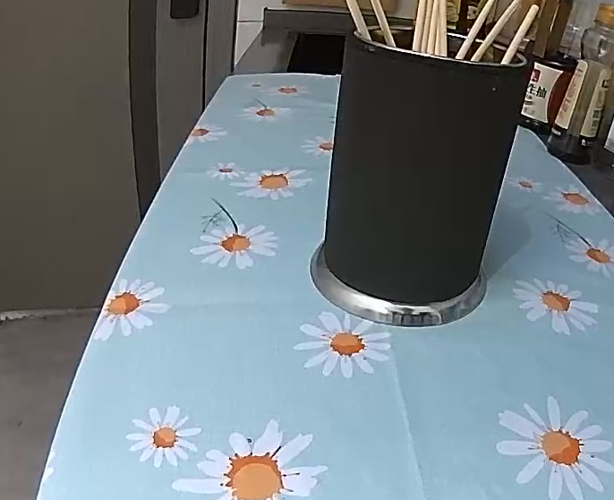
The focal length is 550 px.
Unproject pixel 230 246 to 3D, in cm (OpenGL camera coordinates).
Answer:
(-5.6, 0.4, -40.3)

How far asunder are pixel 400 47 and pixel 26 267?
1.60 metres

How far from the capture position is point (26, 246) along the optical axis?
157.7cm

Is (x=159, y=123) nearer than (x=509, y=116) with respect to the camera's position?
No

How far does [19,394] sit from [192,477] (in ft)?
4.87

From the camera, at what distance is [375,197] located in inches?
12.06

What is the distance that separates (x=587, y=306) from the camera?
0.35m

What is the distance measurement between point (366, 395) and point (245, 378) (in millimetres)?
66

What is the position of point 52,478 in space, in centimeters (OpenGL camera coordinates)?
(-13.1, -9.9, -23.5)

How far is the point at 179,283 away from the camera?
36.5cm

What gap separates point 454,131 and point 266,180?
249 mm

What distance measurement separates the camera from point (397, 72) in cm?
26.6

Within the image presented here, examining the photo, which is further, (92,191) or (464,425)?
(92,191)

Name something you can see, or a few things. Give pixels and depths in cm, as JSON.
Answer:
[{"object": "chopsticks", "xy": [438, 16], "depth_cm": 32.7}, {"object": "bench", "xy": [413, 462], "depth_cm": 24.2}, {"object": "holder", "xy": [418, 176], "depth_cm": 29.0}]

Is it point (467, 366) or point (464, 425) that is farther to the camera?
point (467, 366)

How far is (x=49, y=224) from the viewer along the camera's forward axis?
1.54 meters

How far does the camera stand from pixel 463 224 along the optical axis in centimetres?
30.9

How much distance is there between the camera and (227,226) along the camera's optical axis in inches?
16.86
